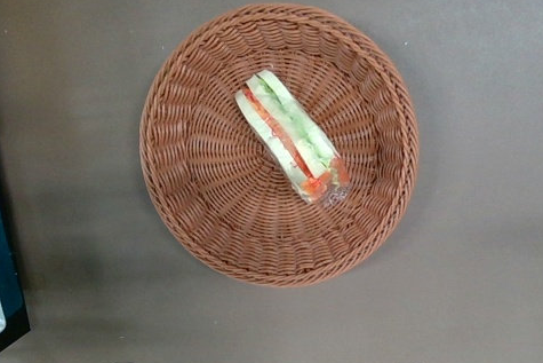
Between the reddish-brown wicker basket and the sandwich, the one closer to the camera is the sandwich.
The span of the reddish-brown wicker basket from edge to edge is 0.293 m.
